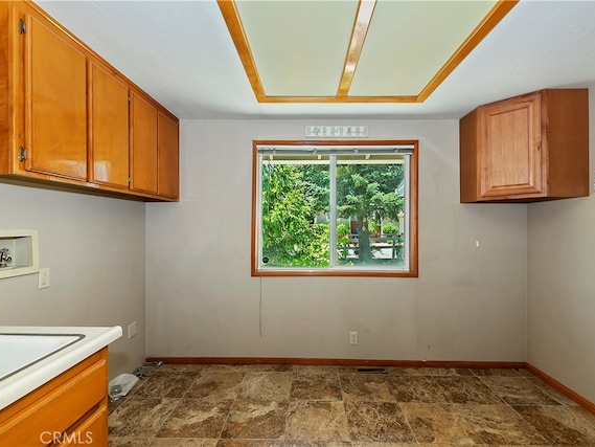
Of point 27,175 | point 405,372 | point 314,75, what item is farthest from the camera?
point 405,372

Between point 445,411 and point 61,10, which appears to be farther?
point 445,411

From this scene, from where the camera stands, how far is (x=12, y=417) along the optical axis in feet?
2.85

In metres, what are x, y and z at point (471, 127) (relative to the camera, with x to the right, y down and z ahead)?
(1.51, -0.84, 2.44)

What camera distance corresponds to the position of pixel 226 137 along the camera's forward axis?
9.11 ft

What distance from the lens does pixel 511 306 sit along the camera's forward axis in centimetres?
261

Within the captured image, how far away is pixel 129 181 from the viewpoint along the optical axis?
205 centimetres

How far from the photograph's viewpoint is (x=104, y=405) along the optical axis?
126cm

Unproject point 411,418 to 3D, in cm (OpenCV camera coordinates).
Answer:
(79, 135, 197)

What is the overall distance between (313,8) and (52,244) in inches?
79.5

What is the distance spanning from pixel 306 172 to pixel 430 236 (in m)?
1.33

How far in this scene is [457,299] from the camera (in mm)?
2646

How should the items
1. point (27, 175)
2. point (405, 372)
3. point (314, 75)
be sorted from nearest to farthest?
point (27, 175) → point (314, 75) → point (405, 372)

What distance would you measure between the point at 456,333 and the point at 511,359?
562 mm

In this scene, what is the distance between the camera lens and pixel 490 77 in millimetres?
1877

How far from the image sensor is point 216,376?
2547 millimetres

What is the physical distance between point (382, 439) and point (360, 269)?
1348 millimetres

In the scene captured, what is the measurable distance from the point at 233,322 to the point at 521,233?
2823 mm

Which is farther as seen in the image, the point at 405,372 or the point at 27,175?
the point at 405,372

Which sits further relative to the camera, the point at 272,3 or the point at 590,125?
the point at 590,125

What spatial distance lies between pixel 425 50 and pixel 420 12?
354mm

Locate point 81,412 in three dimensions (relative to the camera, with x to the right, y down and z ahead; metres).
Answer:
(-0.80, 0.71, 1.11)

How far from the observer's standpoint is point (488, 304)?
2625 mm
